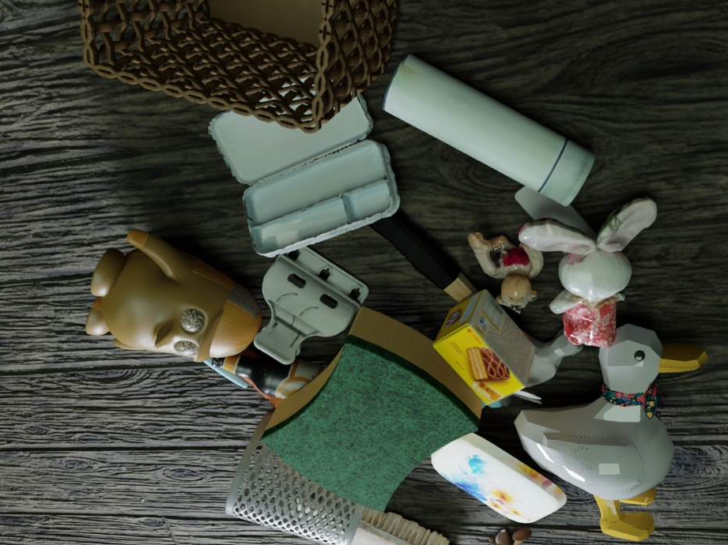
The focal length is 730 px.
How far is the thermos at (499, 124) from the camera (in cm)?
77.8
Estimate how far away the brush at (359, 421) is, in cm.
93.8
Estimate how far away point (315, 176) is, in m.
0.827
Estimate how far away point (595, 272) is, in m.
0.784
